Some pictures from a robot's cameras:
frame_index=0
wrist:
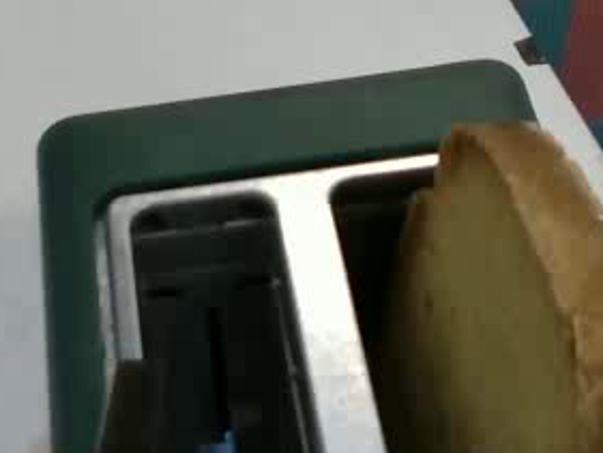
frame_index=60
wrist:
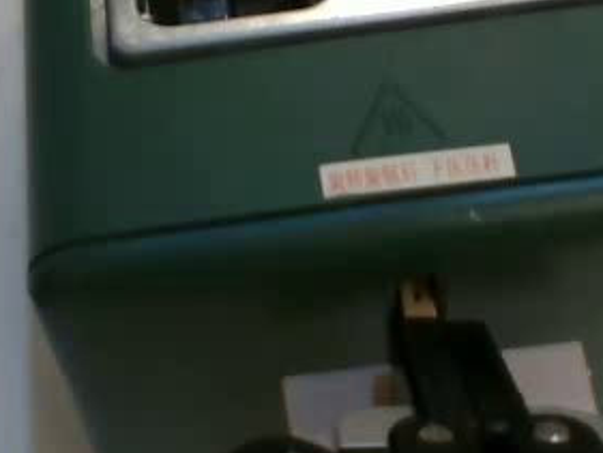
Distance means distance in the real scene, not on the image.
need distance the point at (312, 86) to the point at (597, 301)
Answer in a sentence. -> The distance of the point at (312, 86) from the point at (597, 301) is about 6.2 cm.
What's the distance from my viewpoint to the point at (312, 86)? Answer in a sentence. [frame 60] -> Relative to the camera, the point at (312, 86) sits at a depth of 21.8 cm.
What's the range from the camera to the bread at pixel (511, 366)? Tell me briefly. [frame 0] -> The depth of the bread at pixel (511, 366) is 25.5 cm.
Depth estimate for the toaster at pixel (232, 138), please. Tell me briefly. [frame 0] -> The depth of the toaster at pixel (232, 138) is 32.5 cm.
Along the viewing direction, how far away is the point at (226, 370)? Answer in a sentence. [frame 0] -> The point at (226, 370) has a depth from the camera of 36.1 cm.
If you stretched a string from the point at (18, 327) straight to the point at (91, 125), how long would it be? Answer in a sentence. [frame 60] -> The vector from the point at (18, 327) to the point at (91, 125) has a length of 18.3 cm.
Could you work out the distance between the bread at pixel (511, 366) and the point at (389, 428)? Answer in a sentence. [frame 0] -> Measured in 3D, the distance from the bread at pixel (511, 366) to the point at (389, 428) is 9.2 cm.
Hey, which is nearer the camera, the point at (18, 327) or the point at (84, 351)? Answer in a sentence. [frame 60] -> Of the point at (18, 327) and the point at (84, 351), nearest the camera position is the point at (84, 351).
